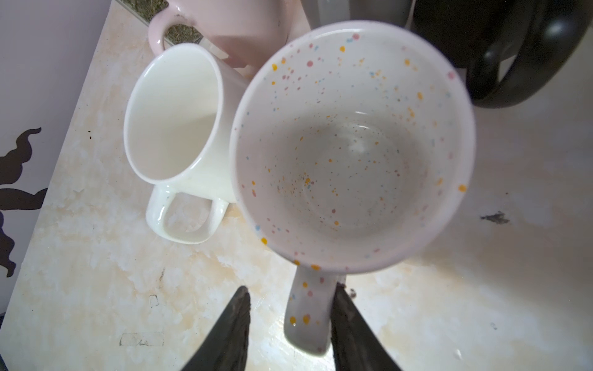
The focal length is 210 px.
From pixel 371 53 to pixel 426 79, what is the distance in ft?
0.078

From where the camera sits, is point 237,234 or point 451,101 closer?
point 451,101

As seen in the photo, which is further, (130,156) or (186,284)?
(186,284)

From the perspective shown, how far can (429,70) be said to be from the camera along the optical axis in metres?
0.070

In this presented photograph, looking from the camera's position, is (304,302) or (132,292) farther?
(132,292)

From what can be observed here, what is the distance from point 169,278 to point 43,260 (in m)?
0.257

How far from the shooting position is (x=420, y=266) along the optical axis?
140 mm

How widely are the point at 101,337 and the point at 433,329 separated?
340 mm

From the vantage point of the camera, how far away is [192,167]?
108 mm

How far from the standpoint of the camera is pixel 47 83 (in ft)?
1.135

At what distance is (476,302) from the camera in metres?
0.127

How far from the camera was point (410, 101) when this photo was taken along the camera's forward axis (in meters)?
0.088

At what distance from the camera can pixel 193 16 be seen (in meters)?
0.138

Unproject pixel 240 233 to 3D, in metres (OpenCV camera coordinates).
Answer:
(-0.044, 0.050, 0.194)

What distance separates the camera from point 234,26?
0.489ft

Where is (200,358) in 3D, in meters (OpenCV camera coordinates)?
(-0.025, 0.048, 0.058)

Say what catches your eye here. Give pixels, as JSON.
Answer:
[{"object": "speckled mug", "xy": [350, 144]}]

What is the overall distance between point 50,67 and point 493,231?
59.9cm
